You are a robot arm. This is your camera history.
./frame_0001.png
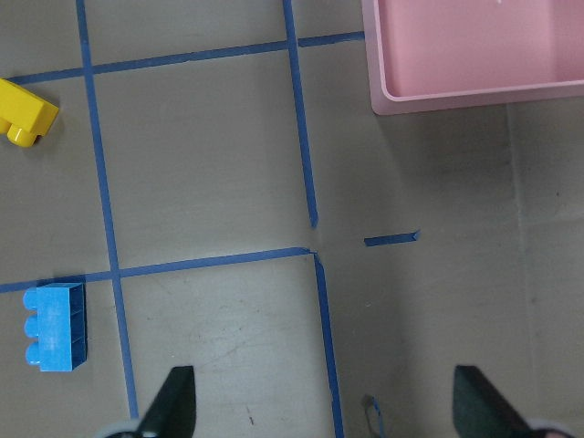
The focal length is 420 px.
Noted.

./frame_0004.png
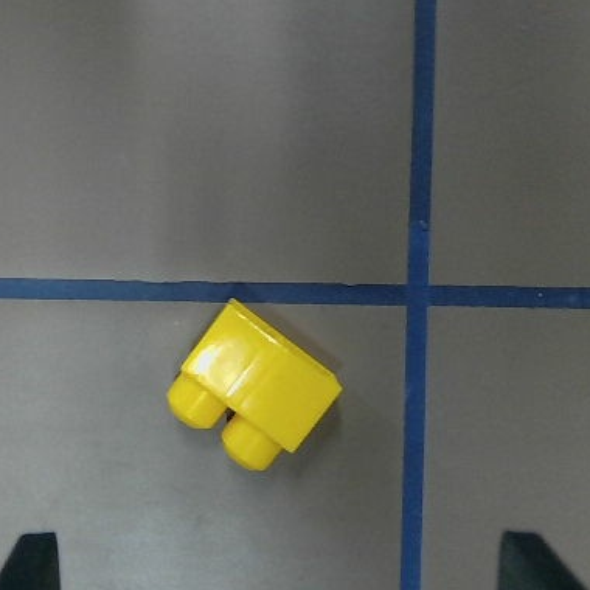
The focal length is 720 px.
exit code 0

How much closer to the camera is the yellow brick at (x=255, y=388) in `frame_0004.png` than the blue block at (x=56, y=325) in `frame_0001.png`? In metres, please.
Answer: 0.153
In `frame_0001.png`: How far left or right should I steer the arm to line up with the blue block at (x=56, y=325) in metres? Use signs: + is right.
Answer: -0.281
